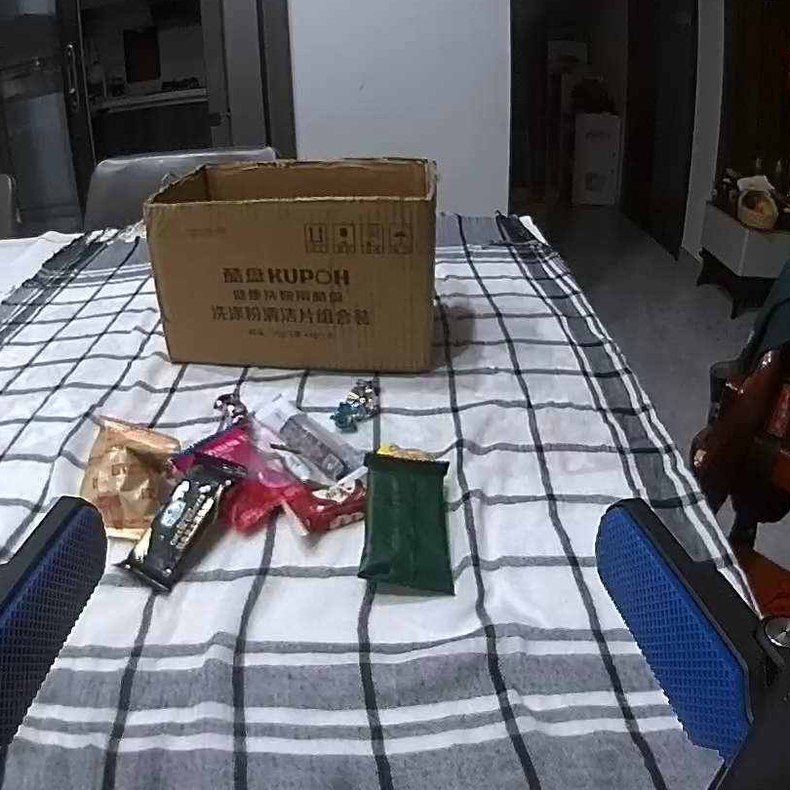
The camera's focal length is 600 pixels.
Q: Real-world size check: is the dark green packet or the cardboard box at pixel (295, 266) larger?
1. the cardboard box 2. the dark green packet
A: 1
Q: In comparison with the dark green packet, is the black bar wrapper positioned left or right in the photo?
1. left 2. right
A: 1
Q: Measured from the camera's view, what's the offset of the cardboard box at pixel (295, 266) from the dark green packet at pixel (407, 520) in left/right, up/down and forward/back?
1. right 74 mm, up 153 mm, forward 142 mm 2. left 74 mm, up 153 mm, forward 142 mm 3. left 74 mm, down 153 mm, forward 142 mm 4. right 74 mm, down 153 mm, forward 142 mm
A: 2
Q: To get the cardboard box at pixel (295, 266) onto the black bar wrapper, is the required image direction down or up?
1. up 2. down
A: 2
